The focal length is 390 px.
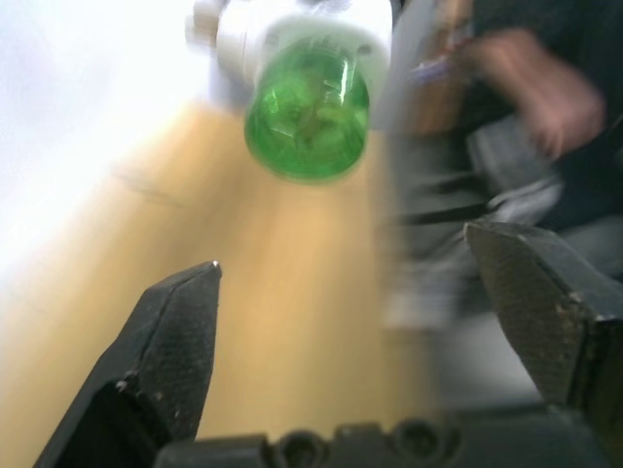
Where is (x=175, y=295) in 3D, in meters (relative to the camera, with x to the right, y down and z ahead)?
(-0.028, 0.013, 0.077)

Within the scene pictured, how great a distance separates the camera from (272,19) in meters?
0.15

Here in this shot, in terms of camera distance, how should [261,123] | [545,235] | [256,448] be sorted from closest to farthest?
1. [256,448]
2. [545,235]
3. [261,123]

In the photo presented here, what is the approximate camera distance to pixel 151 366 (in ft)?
0.21

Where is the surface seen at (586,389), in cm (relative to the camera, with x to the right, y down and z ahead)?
(4.5, 2.6, 6.2)

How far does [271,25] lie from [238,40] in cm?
1.8

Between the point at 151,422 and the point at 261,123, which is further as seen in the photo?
the point at 261,123

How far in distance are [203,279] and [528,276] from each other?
2.81 inches

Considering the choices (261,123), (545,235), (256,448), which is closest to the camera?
(256,448)

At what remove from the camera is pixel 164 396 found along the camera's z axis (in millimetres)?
65

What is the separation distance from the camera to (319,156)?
0.16 metres

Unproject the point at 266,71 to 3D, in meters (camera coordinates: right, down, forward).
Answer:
(-0.019, -0.064, 0.151)

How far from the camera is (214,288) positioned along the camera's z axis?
0.10 m

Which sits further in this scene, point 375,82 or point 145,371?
point 375,82

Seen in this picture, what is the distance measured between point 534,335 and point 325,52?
126 mm

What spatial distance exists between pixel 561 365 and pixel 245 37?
0.16 meters

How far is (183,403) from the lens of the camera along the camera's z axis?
70 mm

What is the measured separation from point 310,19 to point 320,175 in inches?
2.44

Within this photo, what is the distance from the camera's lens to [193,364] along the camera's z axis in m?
0.08

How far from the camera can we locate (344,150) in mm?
156

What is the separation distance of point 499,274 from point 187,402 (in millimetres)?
71

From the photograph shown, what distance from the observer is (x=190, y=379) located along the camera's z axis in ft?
0.24

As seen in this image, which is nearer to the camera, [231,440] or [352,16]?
[231,440]
